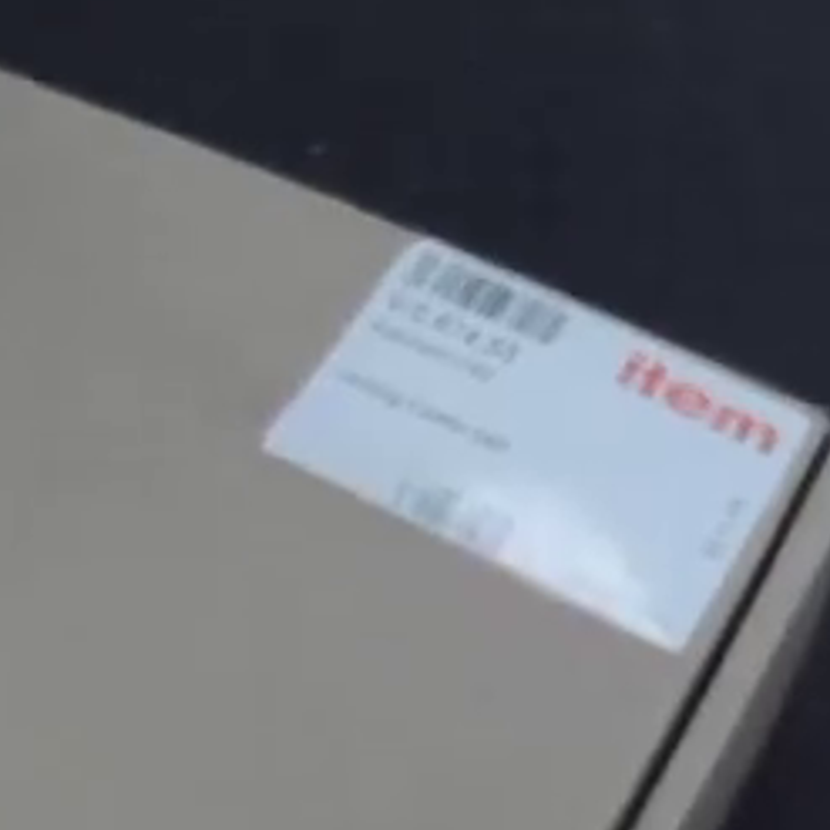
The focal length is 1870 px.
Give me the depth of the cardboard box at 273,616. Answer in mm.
256 mm
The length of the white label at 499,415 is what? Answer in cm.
6.7 cm
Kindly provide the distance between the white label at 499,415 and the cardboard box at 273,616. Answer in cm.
4.4 cm
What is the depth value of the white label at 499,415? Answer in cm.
26.7 cm
